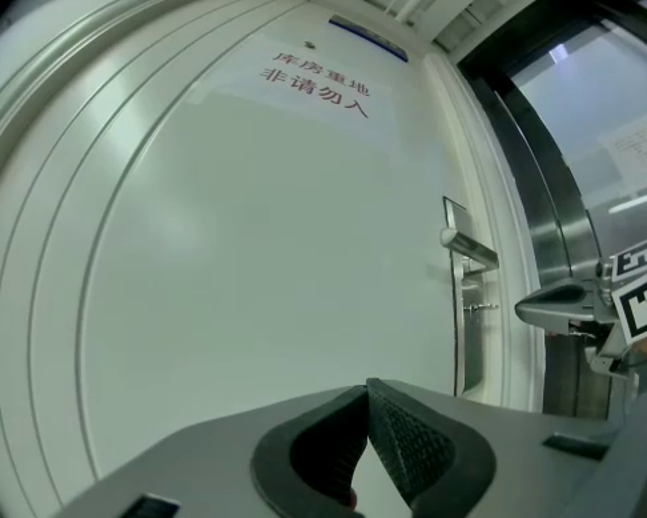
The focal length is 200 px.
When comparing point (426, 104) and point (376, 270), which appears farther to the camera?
point (426, 104)

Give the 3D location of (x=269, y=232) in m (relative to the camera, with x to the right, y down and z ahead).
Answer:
(-0.052, -0.026, 0.198)

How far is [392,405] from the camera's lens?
0.231ft

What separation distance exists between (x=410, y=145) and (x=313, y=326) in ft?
1.154

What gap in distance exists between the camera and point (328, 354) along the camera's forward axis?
0.178m

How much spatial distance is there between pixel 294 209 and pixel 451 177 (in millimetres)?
338

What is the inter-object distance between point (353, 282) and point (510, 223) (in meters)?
0.381

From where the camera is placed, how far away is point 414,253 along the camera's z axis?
0.825ft

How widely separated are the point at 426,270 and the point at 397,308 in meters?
0.077

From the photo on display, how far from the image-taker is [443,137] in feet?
1.294

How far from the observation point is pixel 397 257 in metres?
0.240

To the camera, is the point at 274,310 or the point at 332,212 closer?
the point at 274,310

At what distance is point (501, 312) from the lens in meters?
0.246

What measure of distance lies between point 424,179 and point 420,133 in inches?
5.25

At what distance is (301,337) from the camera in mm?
177

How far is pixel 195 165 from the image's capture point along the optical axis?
19.3cm

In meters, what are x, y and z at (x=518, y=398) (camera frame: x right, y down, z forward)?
(0.327, 0.236, 0.190)

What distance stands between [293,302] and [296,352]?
45 mm

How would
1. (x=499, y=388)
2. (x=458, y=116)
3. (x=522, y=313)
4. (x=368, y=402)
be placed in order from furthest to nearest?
1. (x=458, y=116)
2. (x=499, y=388)
3. (x=522, y=313)
4. (x=368, y=402)

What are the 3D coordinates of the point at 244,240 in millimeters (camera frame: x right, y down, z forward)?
(-74, -18, 188)

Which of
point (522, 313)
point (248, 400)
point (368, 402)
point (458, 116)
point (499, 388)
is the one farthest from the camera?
point (458, 116)

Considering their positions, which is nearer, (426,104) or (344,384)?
(344,384)

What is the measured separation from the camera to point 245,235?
19.0 cm
